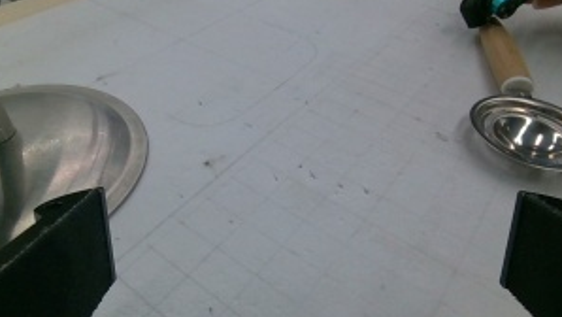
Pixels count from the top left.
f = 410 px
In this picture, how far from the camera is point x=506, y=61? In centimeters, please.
31.0 centimeters
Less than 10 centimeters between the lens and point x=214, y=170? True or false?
false
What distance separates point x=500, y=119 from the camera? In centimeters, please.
26.7 centimeters
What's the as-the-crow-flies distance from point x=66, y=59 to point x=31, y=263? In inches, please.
11.1 inches
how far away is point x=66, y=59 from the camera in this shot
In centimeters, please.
30.2 centimeters
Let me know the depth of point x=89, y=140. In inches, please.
9.1 inches
